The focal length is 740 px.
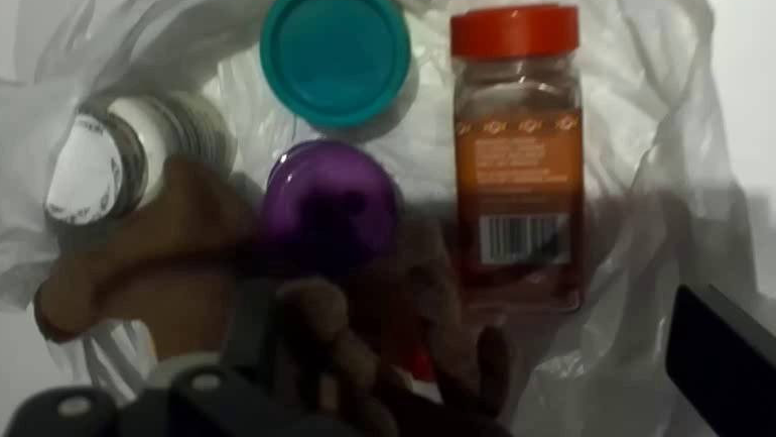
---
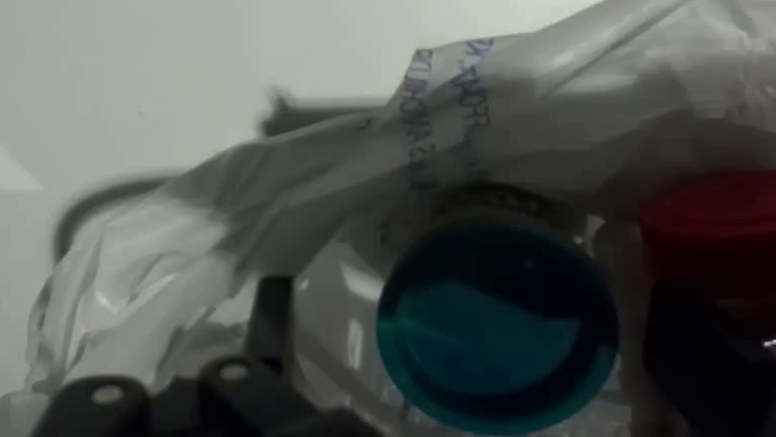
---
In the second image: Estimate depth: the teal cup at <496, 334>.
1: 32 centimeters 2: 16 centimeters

2: 16 centimeters

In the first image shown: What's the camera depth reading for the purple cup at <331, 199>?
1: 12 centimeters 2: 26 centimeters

2: 26 centimeters

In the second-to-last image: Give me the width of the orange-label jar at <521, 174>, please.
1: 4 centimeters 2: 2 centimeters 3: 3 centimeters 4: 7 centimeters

1: 4 centimeters

